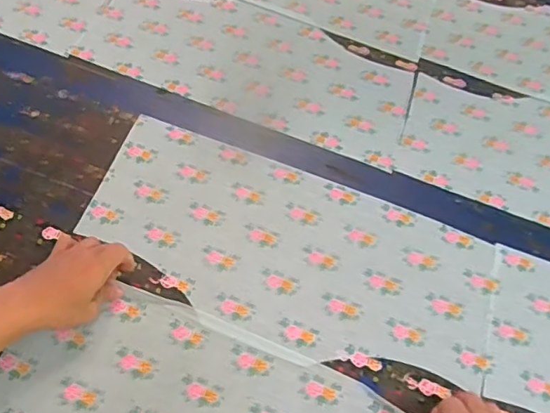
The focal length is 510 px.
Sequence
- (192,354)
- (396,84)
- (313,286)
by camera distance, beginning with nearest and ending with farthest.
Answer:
(192,354) → (313,286) → (396,84)

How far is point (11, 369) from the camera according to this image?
1.599 ft

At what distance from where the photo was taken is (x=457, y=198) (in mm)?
732

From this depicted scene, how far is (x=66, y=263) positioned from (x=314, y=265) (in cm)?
28.9

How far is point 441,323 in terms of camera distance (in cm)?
62.4

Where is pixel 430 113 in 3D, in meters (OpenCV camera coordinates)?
(0.221, -0.134, 0.809)

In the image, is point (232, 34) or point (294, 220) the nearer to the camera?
point (294, 220)

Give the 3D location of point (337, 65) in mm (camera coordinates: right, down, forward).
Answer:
(91, -214, 826)

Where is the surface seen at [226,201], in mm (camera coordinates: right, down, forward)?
(-62, -5, 649)

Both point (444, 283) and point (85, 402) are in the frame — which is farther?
point (444, 283)

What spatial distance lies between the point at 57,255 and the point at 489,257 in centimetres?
52.0

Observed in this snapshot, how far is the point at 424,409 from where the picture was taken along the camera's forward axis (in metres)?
0.557

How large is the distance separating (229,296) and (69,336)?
18.3cm

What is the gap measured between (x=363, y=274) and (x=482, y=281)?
147mm

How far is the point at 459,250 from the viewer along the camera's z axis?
683mm

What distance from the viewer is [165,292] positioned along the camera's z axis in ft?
1.868

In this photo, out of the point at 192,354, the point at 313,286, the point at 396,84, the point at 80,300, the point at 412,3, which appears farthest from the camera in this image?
the point at 412,3

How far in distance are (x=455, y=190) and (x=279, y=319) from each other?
0.316m

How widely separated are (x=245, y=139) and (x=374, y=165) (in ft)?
0.590

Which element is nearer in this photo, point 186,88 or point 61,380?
point 61,380

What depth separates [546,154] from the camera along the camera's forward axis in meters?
0.804

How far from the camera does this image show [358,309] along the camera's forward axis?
0.612 m

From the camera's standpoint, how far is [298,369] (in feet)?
1.833
